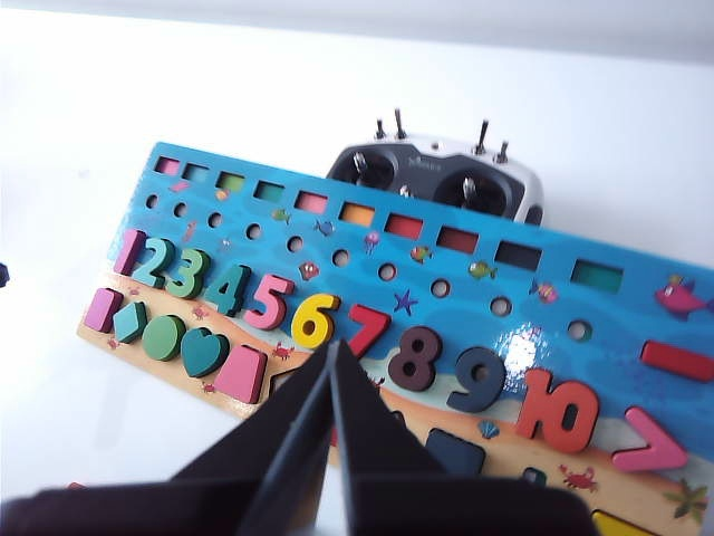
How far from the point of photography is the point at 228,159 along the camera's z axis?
39.5cm

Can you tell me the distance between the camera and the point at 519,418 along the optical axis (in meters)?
0.27

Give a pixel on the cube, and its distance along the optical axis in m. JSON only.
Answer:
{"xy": [456, 451], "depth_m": 0.278}

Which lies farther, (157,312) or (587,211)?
(157,312)

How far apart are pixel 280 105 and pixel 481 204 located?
0.854 ft

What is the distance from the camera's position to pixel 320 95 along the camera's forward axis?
496 mm

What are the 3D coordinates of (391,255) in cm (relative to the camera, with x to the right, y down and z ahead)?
(1.8, -0.7, 32.6)

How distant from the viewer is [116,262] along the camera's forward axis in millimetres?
410

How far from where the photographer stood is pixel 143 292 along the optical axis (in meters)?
0.40

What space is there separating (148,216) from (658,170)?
0.39 metres

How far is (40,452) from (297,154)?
0.32 meters

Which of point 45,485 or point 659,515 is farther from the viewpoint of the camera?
point 45,485

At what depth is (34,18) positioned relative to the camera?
0.75 meters

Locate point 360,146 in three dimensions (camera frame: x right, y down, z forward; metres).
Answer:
(-0.002, -0.093, 0.393)

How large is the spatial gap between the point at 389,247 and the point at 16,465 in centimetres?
33.4

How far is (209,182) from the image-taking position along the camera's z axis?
0.40 meters

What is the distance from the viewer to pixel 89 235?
1.638 feet

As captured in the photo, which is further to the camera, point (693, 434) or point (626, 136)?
point (626, 136)
